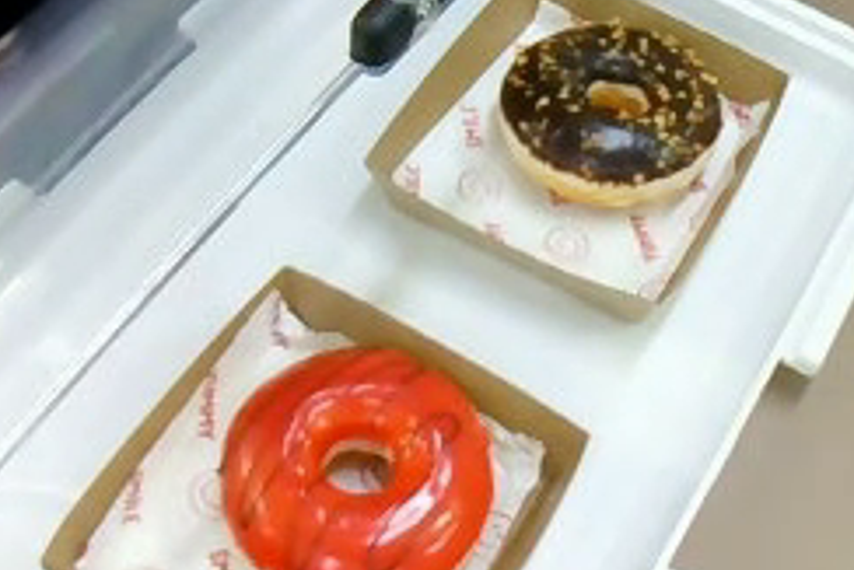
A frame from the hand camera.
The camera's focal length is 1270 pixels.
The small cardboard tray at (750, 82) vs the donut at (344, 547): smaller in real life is the donut.
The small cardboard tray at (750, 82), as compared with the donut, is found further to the right in the image.
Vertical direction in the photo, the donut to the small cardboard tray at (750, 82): up.
